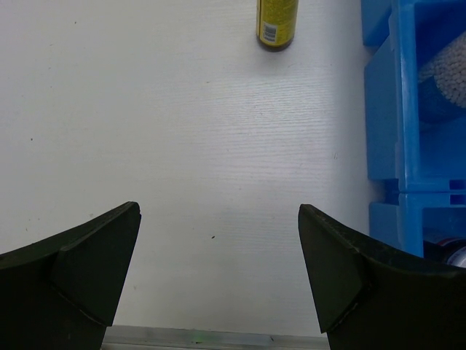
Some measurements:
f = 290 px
What's the along-axis gap between the gripper tips and the loose brown bottle? Report lengths in millimeters. Roughly is fine. Just the number. 212
How much do the fingers need to go left or right to get in line with the loose brown bottle? Report lengths in millimeters. Roughly is fine. right: 52
